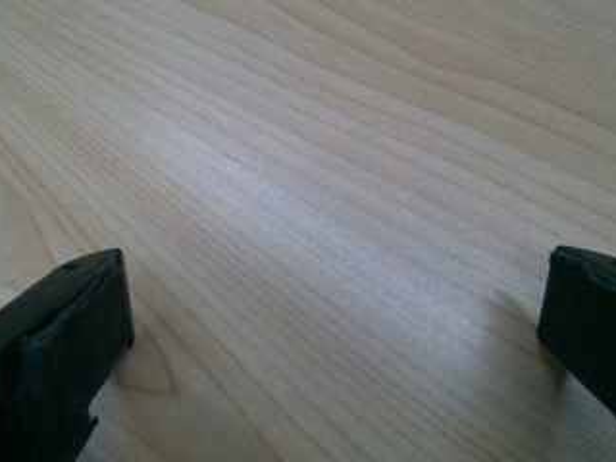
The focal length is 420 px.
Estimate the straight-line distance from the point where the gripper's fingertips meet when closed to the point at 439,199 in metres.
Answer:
0.03

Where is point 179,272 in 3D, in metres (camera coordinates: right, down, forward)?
(-0.031, 0.010, 0.102)

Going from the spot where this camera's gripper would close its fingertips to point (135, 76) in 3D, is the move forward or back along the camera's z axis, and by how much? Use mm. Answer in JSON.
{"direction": "forward", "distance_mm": 19}

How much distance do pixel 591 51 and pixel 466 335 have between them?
0.364ft

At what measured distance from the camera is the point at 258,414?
88mm

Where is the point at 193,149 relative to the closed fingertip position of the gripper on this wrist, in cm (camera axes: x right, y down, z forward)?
(-3.8, -3.0, 0.6)

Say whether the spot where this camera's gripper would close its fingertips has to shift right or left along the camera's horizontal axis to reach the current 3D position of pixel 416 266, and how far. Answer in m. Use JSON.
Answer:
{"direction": "right", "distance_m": 0.021}

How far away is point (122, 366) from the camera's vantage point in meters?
0.09

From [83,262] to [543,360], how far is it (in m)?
0.10

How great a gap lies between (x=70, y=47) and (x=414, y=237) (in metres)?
0.13

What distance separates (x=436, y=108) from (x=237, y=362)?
93mm

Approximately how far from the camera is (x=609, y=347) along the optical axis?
0.230 ft

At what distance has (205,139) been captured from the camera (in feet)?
0.40

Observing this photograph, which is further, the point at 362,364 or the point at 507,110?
the point at 507,110

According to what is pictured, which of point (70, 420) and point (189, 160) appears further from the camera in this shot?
point (189, 160)

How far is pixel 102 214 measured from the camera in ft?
0.35

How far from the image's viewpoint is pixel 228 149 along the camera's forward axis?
11.9 cm

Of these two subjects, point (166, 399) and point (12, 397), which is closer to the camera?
point (12, 397)

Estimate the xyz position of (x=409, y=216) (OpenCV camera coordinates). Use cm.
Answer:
(2.6, -0.4, 11.1)

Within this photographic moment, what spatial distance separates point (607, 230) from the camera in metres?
0.11

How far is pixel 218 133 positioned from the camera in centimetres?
12.1

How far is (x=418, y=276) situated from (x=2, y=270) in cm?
10.2

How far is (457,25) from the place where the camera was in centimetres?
14.5

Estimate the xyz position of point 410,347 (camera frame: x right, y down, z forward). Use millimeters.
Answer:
(23, 26, 95)

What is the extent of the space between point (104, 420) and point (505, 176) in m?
0.12

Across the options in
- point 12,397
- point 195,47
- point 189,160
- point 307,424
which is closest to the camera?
point 12,397

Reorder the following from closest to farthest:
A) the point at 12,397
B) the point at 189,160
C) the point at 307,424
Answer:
the point at 12,397, the point at 307,424, the point at 189,160
